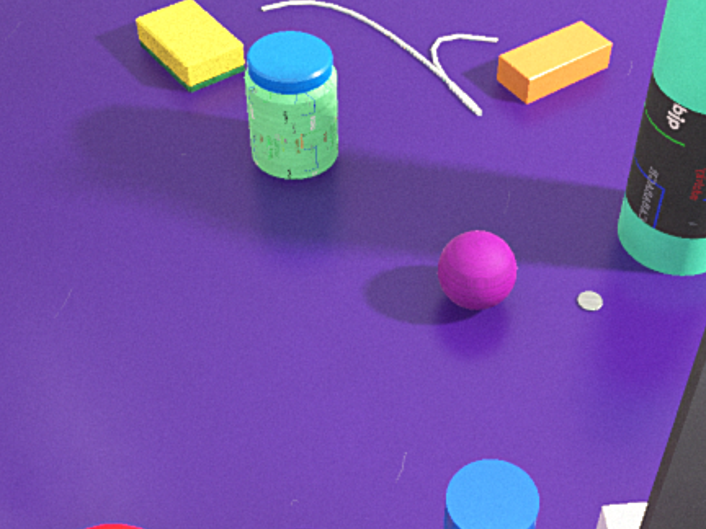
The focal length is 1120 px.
From the box at 553,62 to the sponge at 190,44 it is 31 centimetres.
Along the camera's viewing axis, the sponge at 190,44 is 98 centimetres out.
Measured point to point, the spot at 330,157 and the spot at 549,195 are 18 centimetres apart.
The depth of the box at 553,62 is 97 centimetres.
